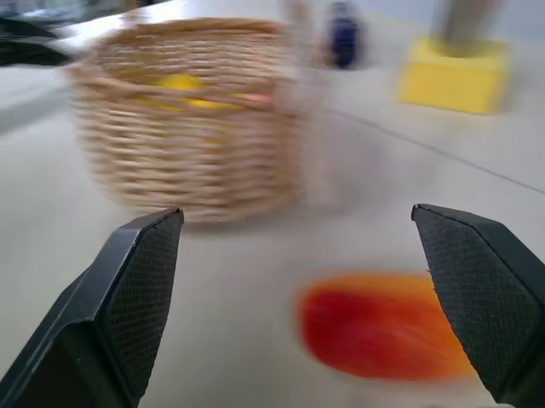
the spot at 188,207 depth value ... 222 millimetres.
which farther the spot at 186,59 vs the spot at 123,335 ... The spot at 186,59.
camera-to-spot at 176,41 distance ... 324 millimetres.
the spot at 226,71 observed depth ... 349 millimetres.
